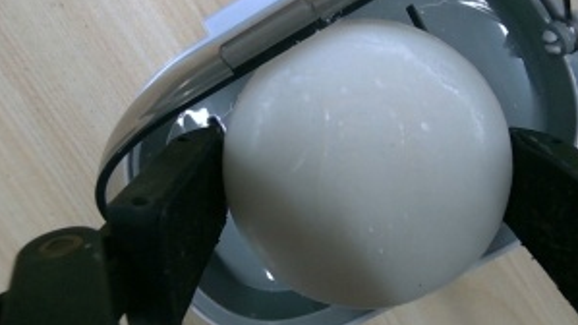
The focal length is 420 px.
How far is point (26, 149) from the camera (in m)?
0.162
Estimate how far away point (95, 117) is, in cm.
15.9
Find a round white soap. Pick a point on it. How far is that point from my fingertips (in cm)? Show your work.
Where the fingertips would meet: pixel (361, 151), depth ~ 11.2 cm
Round white soap: pixel (366, 155), depth ~ 7.5 cm
Ahead = object depth - fingertip depth = 7.5 - 11.2 = -3.7 cm
Right of the fingertips ~ -0.2 cm
Down from the fingertips ~ -0.1 cm
Total distance = sqrt(ahead**2 + right**2 + down**2) = sqrt((-3.7)**2 + (-0.2)**2 + (-0.1)**2) = 3.7 cm
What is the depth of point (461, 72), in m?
0.078
